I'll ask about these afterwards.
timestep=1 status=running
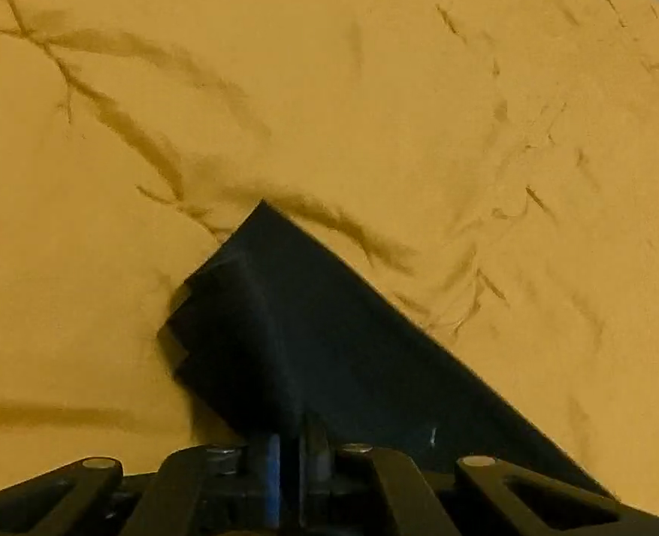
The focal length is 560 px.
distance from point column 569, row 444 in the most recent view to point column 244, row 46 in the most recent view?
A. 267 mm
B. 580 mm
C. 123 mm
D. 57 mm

A

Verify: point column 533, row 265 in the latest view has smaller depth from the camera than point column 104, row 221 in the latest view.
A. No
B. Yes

A

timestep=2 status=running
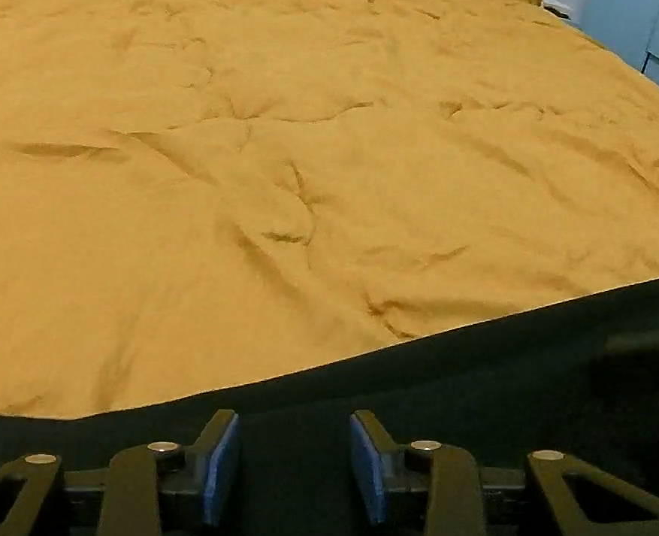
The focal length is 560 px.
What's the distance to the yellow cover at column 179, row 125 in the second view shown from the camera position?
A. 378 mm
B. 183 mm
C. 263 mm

A

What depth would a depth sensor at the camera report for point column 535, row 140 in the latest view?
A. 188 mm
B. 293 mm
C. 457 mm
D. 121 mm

C

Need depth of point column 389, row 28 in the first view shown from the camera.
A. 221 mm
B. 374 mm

B

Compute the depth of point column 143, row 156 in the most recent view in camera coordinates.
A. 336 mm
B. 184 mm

A

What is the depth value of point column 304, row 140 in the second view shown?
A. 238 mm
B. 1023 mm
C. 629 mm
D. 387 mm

D

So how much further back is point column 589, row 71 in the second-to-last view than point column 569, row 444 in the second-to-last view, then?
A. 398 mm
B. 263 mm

A

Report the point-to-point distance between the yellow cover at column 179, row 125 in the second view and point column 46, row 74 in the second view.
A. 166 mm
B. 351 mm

A

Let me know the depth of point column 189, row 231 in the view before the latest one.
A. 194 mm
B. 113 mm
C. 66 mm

A

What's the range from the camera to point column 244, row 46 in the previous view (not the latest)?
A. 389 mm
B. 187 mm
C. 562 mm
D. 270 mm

D

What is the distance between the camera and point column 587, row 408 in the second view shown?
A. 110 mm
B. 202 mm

B

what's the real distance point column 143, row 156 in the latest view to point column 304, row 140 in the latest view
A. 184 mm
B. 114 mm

B

